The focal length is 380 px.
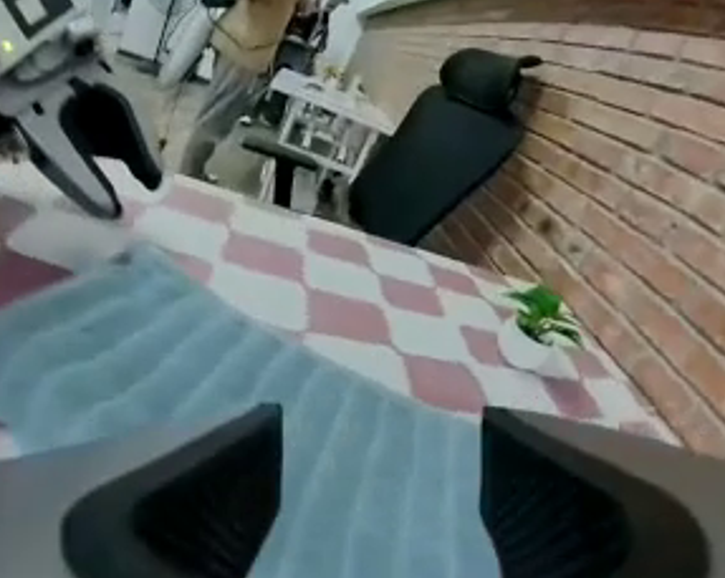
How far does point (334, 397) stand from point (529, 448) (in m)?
0.23

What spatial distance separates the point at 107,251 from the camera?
30.4 cm

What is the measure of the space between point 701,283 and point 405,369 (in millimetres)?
429

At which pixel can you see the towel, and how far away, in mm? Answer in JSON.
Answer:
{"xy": [112, 331], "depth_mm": 247}

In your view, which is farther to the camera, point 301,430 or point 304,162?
point 304,162

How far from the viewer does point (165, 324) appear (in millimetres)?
275

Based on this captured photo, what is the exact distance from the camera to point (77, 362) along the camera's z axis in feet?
0.71

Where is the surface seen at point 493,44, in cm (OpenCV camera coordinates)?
(42.6, -78.3, 102.4)

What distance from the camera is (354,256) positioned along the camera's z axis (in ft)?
1.59

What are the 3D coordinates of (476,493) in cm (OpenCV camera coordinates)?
(8.1, 15.2, 26.2)

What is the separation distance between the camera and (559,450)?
0.07 m

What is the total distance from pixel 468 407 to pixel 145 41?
192.04 inches

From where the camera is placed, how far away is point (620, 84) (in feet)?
1.87

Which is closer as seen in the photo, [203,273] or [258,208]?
[203,273]

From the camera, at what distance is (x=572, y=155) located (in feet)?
2.21

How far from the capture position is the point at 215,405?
24.3cm

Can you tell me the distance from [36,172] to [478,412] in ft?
1.70

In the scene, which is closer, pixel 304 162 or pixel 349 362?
pixel 349 362
